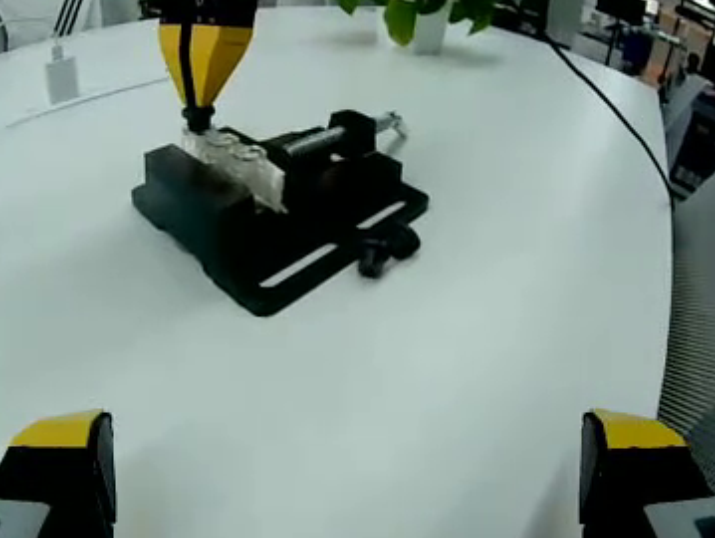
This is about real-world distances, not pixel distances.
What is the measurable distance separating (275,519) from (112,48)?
0.80m

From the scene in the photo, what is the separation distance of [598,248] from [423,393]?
0.645 ft

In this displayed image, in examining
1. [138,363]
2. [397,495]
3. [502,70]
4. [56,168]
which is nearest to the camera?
[397,495]

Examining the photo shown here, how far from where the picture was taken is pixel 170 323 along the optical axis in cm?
17.5

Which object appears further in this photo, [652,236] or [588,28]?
[588,28]

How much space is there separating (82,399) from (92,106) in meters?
0.37

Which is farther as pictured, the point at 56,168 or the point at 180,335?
the point at 56,168

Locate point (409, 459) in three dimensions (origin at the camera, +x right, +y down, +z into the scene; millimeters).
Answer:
(20, 71, 144)

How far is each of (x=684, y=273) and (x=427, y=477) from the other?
28.5 cm

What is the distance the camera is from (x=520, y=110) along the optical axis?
1.717 feet

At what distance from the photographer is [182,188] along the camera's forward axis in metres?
0.19

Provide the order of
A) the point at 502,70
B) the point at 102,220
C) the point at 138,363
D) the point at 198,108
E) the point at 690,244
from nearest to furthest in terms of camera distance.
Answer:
the point at 138,363
the point at 198,108
the point at 102,220
the point at 690,244
the point at 502,70

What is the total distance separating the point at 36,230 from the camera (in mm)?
206

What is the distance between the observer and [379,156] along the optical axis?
28.1 cm

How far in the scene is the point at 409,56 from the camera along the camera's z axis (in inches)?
27.02

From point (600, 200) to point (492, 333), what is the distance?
23.3 centimetres

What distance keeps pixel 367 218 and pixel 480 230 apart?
0.08 metres

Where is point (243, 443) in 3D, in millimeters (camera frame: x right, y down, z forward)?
(-40, 64, 140)

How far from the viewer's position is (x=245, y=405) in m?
0.15

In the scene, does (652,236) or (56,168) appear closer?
(56,168)

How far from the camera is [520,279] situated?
0.23 meters

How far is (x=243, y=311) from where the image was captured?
0.618 feet

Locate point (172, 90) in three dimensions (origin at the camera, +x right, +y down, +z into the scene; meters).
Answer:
(-0.211, -0.202, 0.416)
